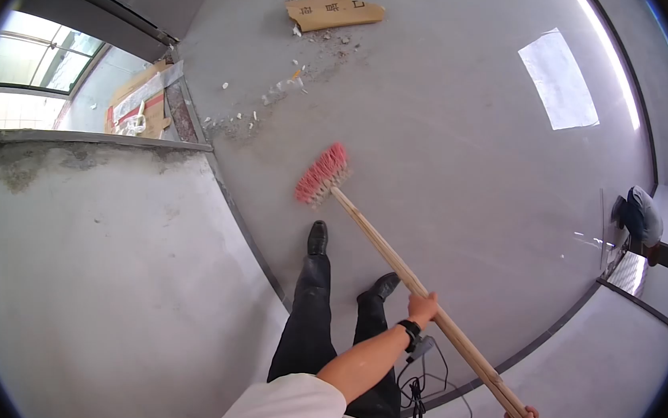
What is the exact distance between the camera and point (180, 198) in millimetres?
790

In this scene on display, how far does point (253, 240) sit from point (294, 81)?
0.825 meters

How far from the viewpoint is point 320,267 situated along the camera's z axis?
1013mm

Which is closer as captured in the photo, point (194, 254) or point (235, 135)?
point (194, 254)

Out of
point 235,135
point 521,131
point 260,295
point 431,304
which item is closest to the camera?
point 431,304

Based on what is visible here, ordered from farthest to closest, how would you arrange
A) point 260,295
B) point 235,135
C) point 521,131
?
point 521,131, point 235,135, point 260,295

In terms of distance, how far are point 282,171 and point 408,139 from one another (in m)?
0.622

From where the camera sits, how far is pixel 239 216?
1175mm

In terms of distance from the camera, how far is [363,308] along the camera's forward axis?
109.3 centimetres

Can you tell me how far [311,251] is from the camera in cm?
114.5

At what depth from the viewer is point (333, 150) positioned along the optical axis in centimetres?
110.1

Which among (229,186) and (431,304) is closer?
(431,304)

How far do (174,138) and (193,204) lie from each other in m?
0.573

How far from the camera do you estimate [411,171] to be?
1118mm

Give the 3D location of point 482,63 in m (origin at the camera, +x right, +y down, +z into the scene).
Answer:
(0.985, -0.955, 1.188)

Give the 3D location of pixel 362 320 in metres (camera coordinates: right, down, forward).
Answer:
(0.123, 0.482, 0.978)

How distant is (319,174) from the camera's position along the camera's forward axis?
1.098 metres

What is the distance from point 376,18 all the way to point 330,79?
481mm

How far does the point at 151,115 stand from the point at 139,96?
0.213m

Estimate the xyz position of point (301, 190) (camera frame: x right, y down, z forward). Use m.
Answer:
(-0.148, -0.085, 1.127)

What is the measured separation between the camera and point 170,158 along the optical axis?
0.790 metres

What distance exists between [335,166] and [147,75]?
137.6 centimetres
